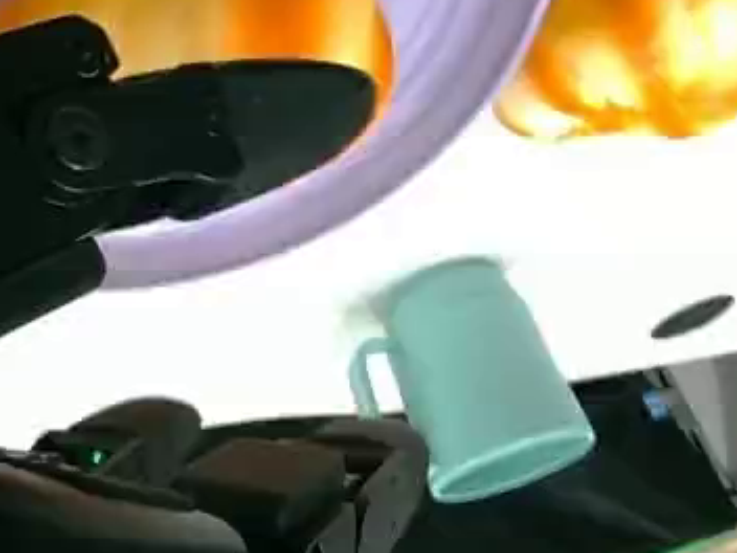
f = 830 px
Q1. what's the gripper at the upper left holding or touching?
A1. a curved, pale purple object

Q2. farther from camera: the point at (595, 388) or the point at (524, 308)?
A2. point at (595, 388)

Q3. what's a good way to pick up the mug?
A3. grab it by the handle

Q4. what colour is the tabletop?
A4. the tabletop looks bright white.

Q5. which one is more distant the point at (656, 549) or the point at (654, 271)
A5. point at (656, 549)

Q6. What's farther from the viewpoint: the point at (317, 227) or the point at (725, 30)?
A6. point at (317, 227)

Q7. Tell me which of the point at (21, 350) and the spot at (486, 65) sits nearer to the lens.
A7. spot at (486, 65)

